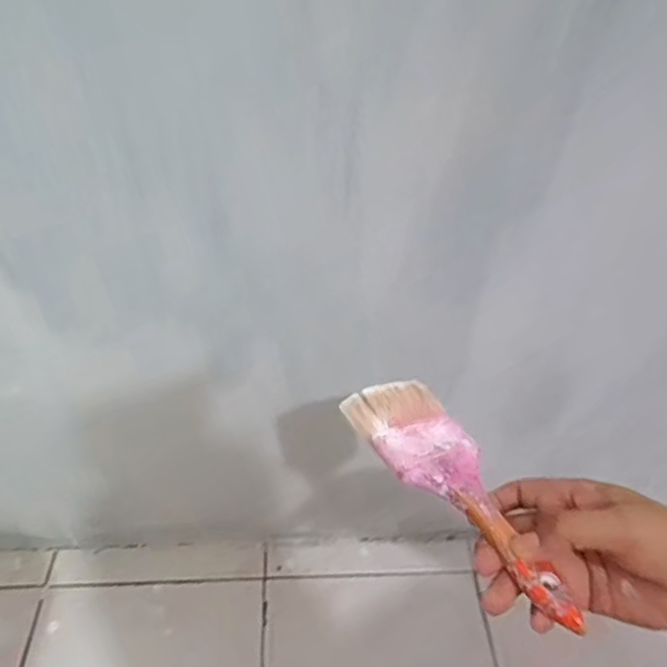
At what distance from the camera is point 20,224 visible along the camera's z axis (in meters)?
0.464

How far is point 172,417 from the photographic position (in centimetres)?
65.6

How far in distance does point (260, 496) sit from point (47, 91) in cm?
54.5

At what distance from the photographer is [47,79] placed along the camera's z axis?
386 mm

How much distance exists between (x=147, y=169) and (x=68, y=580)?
0.640m

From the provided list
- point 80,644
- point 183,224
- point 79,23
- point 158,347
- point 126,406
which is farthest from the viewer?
point 80,644

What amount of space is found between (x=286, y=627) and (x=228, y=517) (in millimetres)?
162

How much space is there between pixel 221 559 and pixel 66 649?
21.9 cm

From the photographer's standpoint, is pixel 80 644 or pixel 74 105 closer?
pixel 74 105

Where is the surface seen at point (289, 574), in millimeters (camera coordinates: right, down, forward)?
(-62, 342, 834)

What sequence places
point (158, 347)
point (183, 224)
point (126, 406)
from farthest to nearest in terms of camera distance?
point (126, 406), point (158, 347), point (183, 224)

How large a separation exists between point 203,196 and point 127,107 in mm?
81

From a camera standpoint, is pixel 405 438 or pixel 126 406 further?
pixel 126 406

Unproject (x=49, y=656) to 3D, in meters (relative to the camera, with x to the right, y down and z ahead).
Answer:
(-0.361, 0.410, 0.746)

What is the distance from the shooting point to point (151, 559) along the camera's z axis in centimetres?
84.7

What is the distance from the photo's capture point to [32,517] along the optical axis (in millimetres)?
805

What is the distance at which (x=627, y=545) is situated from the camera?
1.059ft

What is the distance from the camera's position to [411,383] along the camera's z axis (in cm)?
46.3

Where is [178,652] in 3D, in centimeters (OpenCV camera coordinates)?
(-19.9, 41.1, 75.7)

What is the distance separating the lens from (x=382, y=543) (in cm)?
86.7

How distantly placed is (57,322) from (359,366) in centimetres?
29.1

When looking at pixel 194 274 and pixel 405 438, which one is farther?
pixel 194 274

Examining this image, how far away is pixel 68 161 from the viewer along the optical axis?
1.397 feet
